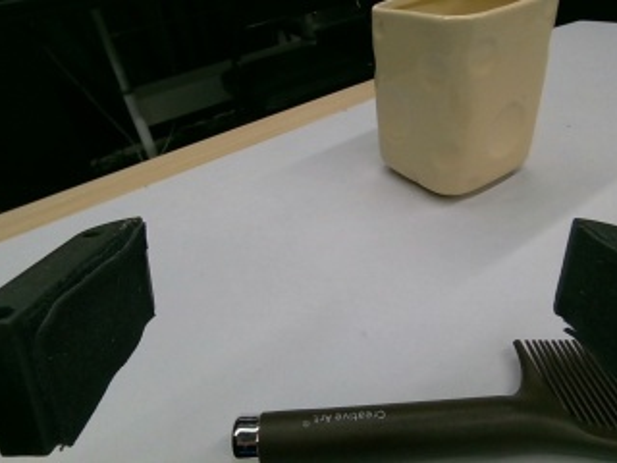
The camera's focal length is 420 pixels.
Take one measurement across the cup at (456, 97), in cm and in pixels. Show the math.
Physical size ≈ 9.6 cm
Edges: (376, 97), (538, 97)
Apparent size = 538 - 376 = 162 px
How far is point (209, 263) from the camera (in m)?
0.25
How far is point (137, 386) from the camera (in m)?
0.18
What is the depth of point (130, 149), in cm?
173.9
